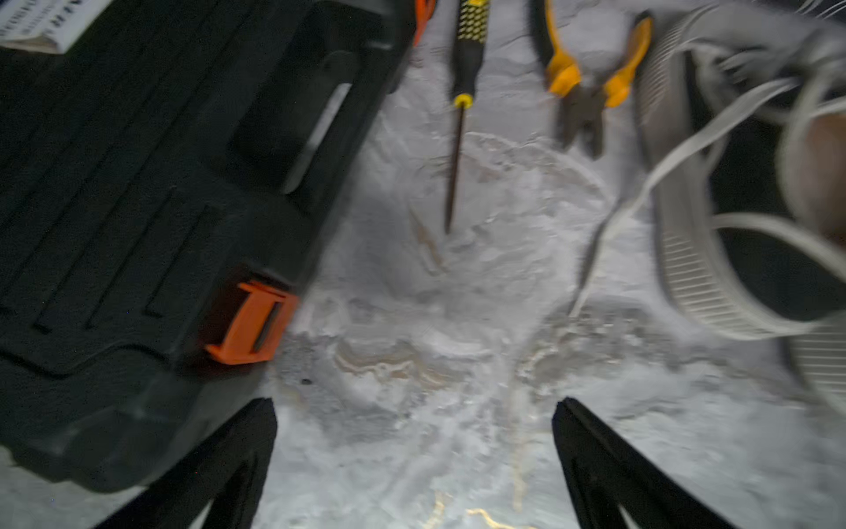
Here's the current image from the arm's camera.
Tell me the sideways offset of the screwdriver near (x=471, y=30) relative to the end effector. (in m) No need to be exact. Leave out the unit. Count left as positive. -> -0.04
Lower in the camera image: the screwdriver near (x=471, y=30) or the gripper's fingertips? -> the gripper's fingertips
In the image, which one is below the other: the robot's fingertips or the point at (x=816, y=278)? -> the robot's fingertips
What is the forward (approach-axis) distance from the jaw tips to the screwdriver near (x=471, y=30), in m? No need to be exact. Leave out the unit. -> 0.21
